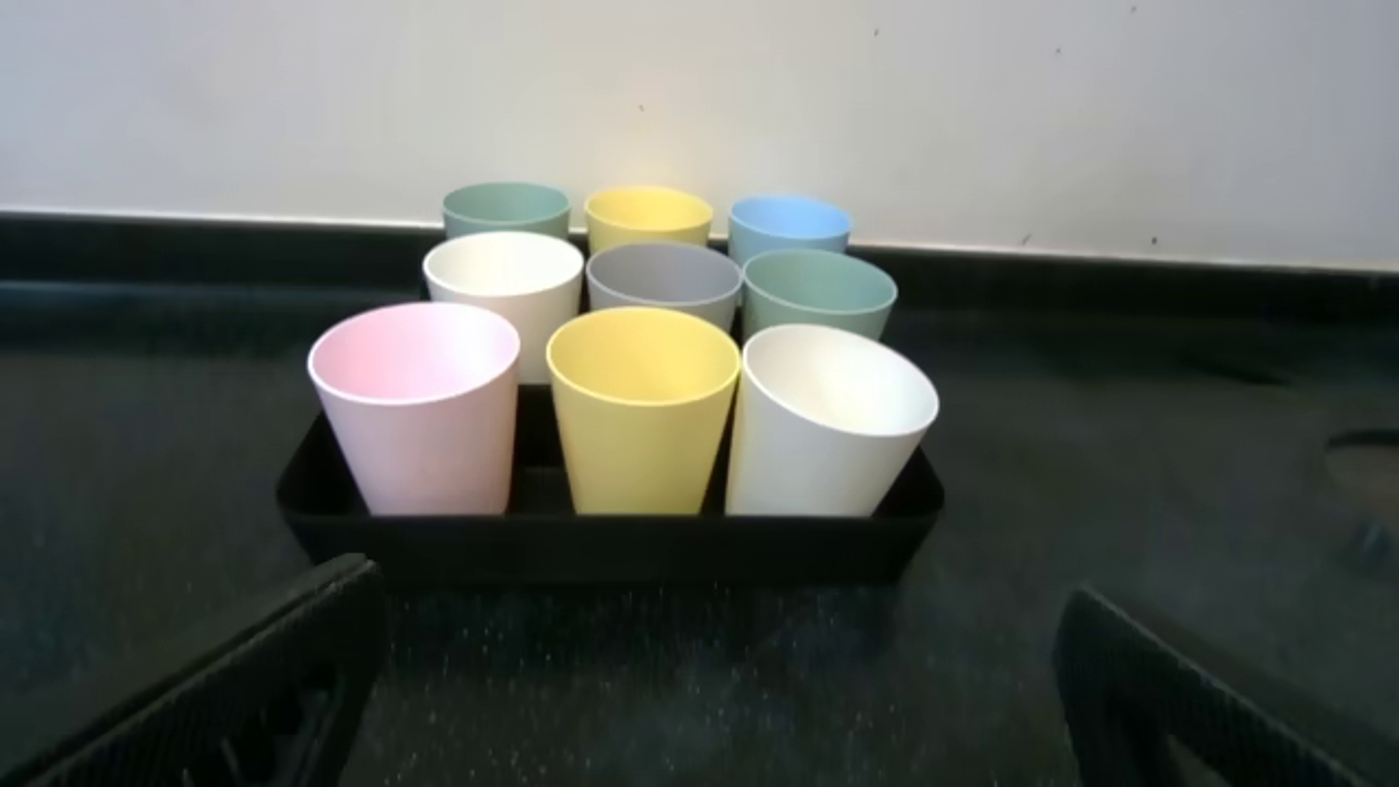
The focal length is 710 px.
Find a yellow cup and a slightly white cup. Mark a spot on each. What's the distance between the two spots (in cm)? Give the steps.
Yellow cup: at (643, 361), depth ~ 30.6 cm
Slightly white cup: at (838, 401), depth ~ 30.5 cm
Difference across the image ~ 8.5 cm
Depth difference = 30.6 - 30.5 = 0.1 cm
Distance = sqrt(difference across the image**2 + depth difference**2) = sqrt(8.5**2 + 0.1**2) = 8.5 cm
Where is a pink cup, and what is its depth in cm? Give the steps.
Position in the image: (409, 368)
Edges: (414, 304), (414, 512)
Size in the image = 512 - 304 = 208 px
Physical size ~ 8.4 cm
Distance from the camera = focal length * physical size / size in the image = 710 * 8.4 / 208 = 28.7 cm
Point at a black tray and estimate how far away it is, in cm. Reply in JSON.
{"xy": [541, 545], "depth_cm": 26.6}
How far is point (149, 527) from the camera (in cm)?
30.2
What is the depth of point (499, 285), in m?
0.36
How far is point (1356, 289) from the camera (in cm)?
53.9
